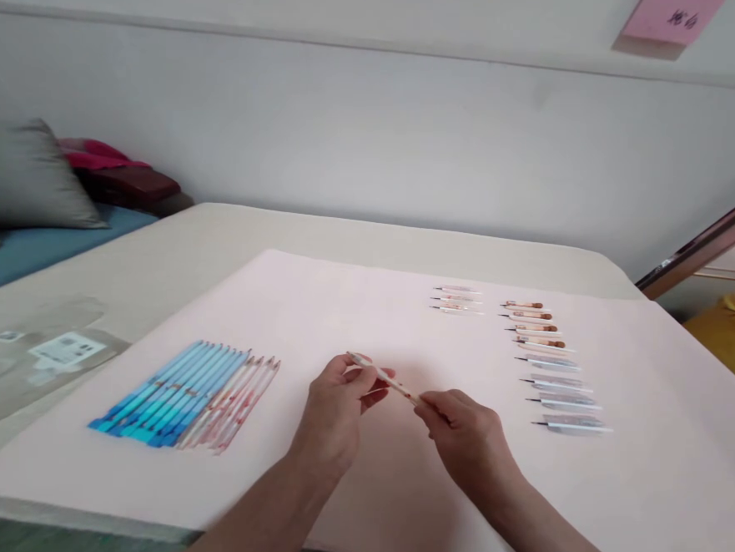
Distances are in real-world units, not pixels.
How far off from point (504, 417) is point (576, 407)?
11.3 cm

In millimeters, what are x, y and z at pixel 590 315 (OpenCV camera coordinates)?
(460, 107, 496)

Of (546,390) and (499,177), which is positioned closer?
(546,390)

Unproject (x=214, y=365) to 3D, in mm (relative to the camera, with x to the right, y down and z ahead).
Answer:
(-217, 172, 403)

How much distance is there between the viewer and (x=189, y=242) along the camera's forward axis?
2.184 ft

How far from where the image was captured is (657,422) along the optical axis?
326 mm

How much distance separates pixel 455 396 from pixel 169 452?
32.4 cm

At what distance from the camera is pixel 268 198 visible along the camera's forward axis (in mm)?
847

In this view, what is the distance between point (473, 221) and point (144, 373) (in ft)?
2.644

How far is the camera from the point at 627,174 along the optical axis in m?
0.612

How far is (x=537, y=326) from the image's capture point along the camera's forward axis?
47.0 centimetres

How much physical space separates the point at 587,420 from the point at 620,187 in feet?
2.428

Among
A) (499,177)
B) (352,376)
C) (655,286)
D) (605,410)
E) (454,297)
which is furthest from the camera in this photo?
(655,286)

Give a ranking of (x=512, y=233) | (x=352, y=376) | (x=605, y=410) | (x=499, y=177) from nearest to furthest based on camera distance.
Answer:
1. (x=352, y=376)
2. (x=605, y=410)
3. (x=499, y=177)
4. (x=512, y=233)

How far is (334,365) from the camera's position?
304 millimetres

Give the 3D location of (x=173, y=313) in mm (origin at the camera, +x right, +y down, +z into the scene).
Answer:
(-329, 87, 492)

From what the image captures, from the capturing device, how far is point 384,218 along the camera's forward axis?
80.7cm

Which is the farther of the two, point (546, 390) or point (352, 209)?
point (352, 209)

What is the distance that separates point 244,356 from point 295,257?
32.0cm

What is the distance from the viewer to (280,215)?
0.765 m

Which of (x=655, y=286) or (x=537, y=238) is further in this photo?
(x=655, y=286)

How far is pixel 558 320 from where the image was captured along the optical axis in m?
0.487

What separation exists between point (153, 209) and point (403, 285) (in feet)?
2.543
